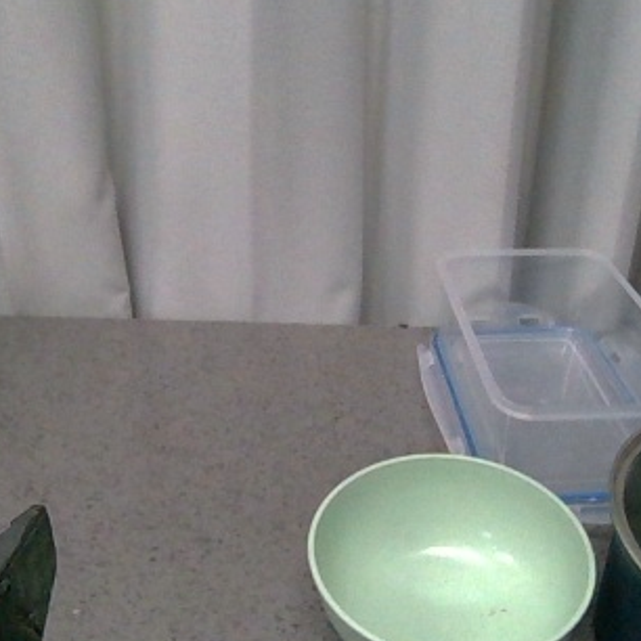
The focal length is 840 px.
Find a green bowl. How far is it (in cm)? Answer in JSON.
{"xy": [453, 568], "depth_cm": 44.1}
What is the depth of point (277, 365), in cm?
64.0
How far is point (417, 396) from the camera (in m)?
0.60
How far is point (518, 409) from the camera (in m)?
0.46
